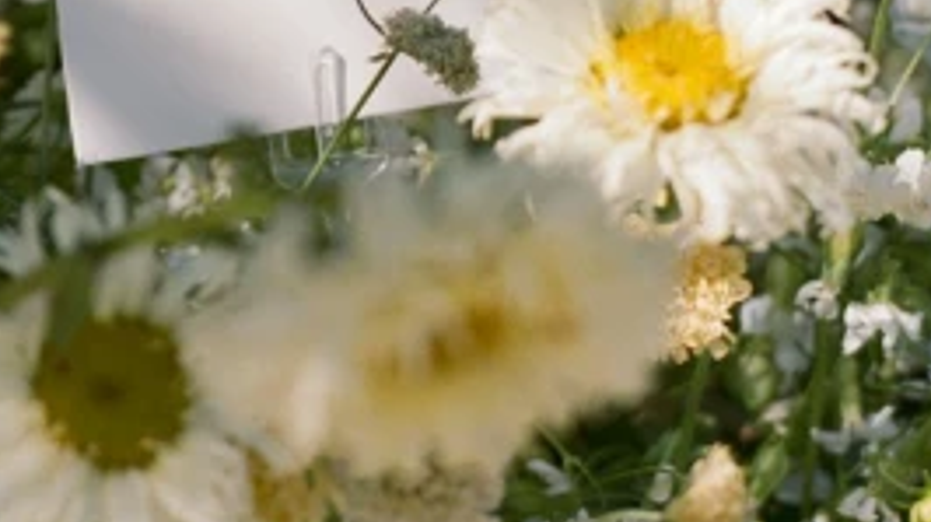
How far does the cream colored bloom @ (439, 327) lie from the point of view of this shot? No need to be exact. Don't use digits.
=> fifty-eight centimetres
Which sits closer to the camera, point (239, 19) or point (159, 467), in this frame?
=> point (159, 467)
If I'm looking through this camera, how far away is point (757, 194)? No need to be exact. Don't use digits.
=> sixty-three centimetres
